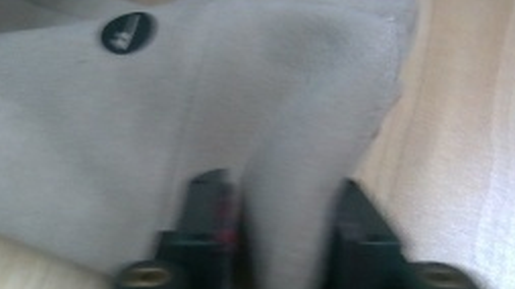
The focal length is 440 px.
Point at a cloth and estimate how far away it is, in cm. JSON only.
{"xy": [43, 137], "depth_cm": 13.0}
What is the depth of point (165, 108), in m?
0.122
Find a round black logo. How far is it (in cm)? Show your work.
Position in the image: (131, 23)
Edge pixels: (103, 42), (153, 25)
Size in the image = √((153 − 103)² + (42 − 25)²) = 53 px
True size ≈ 1.7 cm
Depth = focal length × true size / size in the image = 440 × 1.7 / 53 = 14.1 cm
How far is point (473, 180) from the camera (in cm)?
11.4
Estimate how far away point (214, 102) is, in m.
0.117
